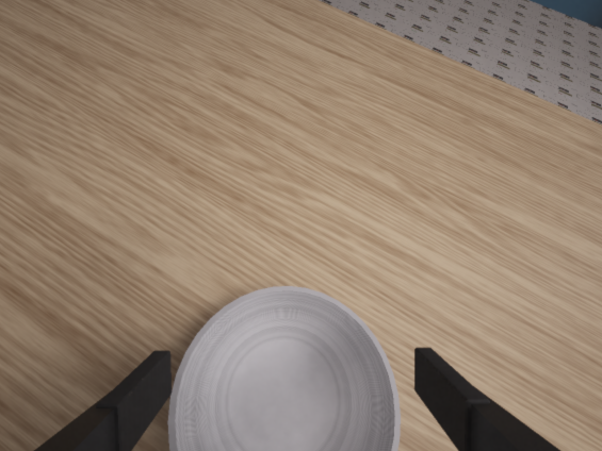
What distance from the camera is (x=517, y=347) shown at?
208 millimetres

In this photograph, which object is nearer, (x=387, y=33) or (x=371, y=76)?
(x=371, y=76)

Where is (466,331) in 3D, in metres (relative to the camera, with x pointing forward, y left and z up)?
(0.207, -0.119, -0.077)

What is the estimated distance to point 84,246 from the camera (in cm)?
19.1

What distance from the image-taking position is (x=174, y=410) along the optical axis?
0.128m

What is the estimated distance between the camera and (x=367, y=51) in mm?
397

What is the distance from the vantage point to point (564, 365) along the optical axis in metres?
0.207

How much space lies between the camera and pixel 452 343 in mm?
201

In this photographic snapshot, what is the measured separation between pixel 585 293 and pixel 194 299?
1.034 ft

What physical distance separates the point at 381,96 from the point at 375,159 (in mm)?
108

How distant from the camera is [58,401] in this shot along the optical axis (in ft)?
0.476

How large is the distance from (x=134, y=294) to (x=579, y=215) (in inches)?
16.02

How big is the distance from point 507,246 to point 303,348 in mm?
207

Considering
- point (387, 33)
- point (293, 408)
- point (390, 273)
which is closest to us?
point (293, 408)

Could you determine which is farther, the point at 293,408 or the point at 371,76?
the point at 371,76

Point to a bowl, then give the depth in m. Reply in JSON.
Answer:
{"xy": [285, 398], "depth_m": 0.161}

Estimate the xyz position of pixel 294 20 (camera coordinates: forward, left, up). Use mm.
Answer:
(409, 10, 287)

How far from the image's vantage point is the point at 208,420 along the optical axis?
143 mm
